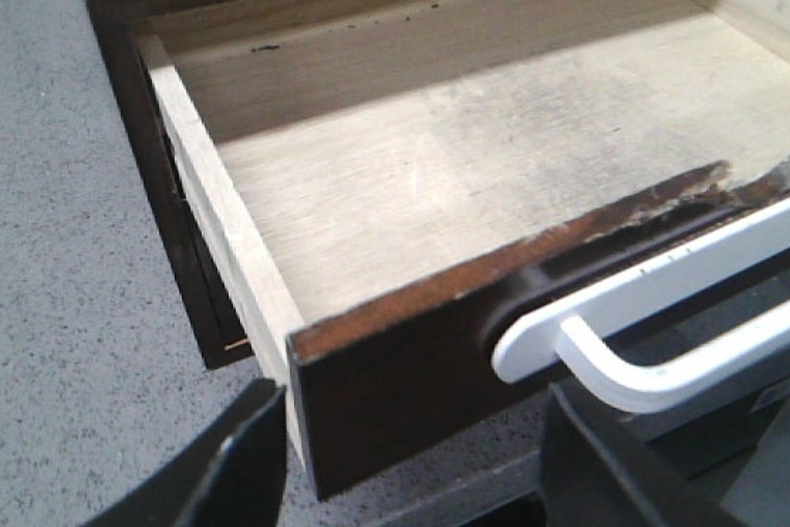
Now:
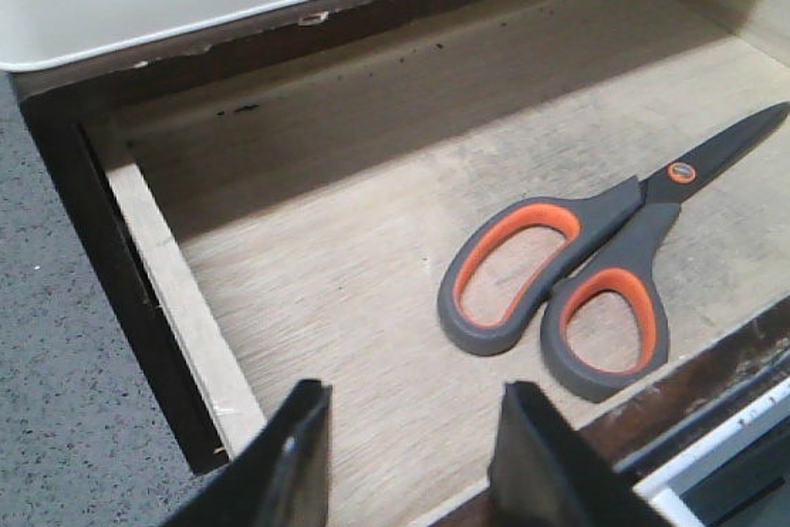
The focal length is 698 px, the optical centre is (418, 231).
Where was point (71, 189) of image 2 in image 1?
[121, 79]
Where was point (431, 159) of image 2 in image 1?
[425, 97]
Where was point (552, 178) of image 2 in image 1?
[529, 117]
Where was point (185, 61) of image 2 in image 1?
out of view
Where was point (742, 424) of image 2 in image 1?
[643, 272]
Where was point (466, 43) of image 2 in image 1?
[467, 7]
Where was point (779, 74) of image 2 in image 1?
[745, 45]
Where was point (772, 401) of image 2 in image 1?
[670, 259]
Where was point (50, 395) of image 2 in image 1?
[84, 299]
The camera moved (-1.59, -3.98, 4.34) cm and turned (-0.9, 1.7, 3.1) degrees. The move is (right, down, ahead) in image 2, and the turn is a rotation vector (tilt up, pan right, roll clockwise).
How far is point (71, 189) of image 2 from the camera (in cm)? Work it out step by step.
Same point in image 1: (121, 79)
Lens distortion: small
Without the rotation = (121, 79) rotated by (0.9, -1.7, -3.1) degrees = (87, 83)
Disparity in y = 83 - 189 = -106 px
Pixels from centre = 83 - 231 = -148 px
Depth = (focal length · move down - pixels from centre · move ahead) / disparity = (698 · (-3.98) - (-148) · 4.34) / (-106) = (-2778.04 - (-642.32)) / (-106) = -2135.72 / (-106) = 20.1 cm
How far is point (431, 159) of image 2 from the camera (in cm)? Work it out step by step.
Same point in image 1: (425, 97)
Lens distortion: small
Without the rotation = (425, 97) rotated by (0.9, -1.7, -3.1) degrees = (397, 86)
Disparity in y = 86 - 159 = -73 px
Pixels from centre = 86 - 231 = -145 px
Depth = (focal length · move down - pixels from centre · move ahead) / disparity = (698 · (-3.98) - (-145) · 4.34) / (-73) = (-2778.04 - (-629.3)) / (-73) = -2148.74 / (-73) = 29.4 cm
